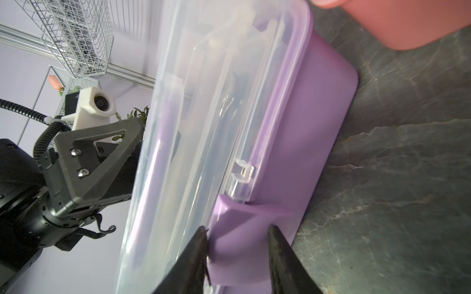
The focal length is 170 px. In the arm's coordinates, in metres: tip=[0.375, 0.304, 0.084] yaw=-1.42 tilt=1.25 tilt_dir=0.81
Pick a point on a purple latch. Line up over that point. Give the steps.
Purple latch: at (242, 215)
Going straight down, the gripper lands at: (316, 233)
Offset right in the picture ≈ 0.015 m (measured parallel to the ground, though from here the point appears left of the landing spot)
Offset up in the picture ≈ 0.011 m
Picture right, in the arm's axes = (cos(yaw), sin(yaw)) = (cos(-1.42), sin(-1.42)) = (0.150, -0.989)
Picture up, in the arm's axes = (-sin(yaw), cos(yaw)) = (0.989, 0.150)
Move = offset right · picture right + offset up · picture up = 0.015 · (0.150, -0.989) + 0.011 · (0.989, 0.150) = (0.013, -0.013) m
New position = tip + move = (0.375, 0.304) + (0.013, -0.013) = (0.388, 0.291) m
Length of the move = √(0.013² + (-0.013)²) = 0.018 m
Lined up before the move (within 0.02 m)? 0.018 < 0.02, so yes
